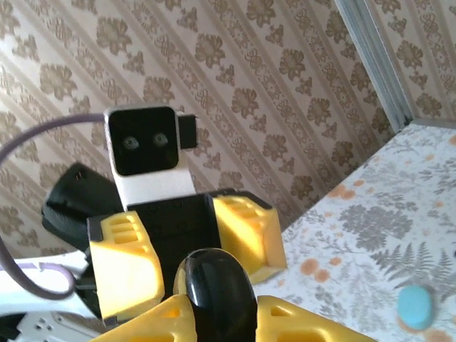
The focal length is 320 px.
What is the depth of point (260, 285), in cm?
68.2
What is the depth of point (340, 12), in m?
0.715
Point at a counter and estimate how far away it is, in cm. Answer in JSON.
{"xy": [380, 218], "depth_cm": 61.6}
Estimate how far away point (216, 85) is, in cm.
69.8
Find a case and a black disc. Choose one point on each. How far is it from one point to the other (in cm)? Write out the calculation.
Case: pixel (416, 308), depth ≈ 42.8 cm
Black disc: pixel (219, 310), depth ≈ 8.2 cm
Gap in the image plane ≈ 29.8 cm
Depth gap = 42.8 − 8.2 = 34.6 cm
Straight-line distance = √(gap in the image plane² + depth gap²) = √(29.8² + 34.6²) = 45.7 cm
